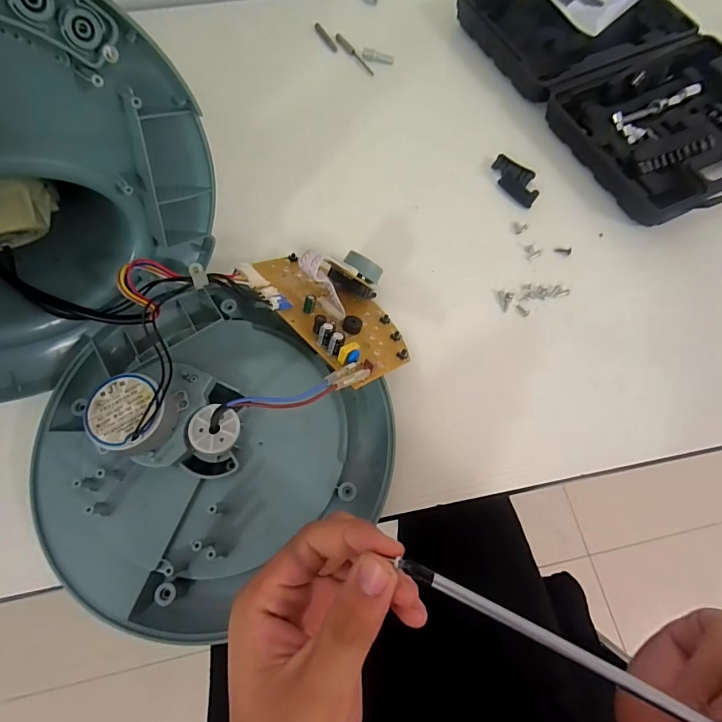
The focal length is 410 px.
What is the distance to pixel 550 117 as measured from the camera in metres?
0.401

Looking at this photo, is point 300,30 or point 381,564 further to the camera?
point 300,30

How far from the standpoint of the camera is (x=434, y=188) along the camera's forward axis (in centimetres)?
38.8

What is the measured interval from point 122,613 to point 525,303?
0.362m

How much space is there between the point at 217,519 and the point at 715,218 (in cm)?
48.8

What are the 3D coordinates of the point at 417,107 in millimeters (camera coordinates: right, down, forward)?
(59, -264, 425)

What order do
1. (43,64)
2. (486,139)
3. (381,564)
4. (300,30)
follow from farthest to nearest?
(300,30)
(486,139)
(43,64)
(381,564)

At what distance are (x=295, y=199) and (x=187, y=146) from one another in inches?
5.18

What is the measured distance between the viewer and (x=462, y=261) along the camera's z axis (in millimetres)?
363

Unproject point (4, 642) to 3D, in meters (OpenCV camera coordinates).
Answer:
(-0.875, 0.692, 1.004)

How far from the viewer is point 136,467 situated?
0.272m

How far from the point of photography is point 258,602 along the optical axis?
0.182 metres

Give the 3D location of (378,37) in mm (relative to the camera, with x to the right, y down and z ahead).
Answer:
(19, -362, 455)

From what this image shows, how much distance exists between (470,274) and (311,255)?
5.88 inches

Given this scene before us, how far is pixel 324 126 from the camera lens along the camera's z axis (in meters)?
0.417

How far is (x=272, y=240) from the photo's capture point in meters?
0.369

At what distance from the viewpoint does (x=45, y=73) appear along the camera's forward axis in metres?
0.204

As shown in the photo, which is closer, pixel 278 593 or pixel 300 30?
pixel 278 593

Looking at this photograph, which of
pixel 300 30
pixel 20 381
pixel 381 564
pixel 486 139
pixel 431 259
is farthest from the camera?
pixel 300 30

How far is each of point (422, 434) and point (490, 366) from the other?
84mm

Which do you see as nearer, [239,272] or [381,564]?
[381,564]

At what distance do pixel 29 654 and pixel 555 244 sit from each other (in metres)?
1.520

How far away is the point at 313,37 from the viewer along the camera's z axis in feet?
1.479
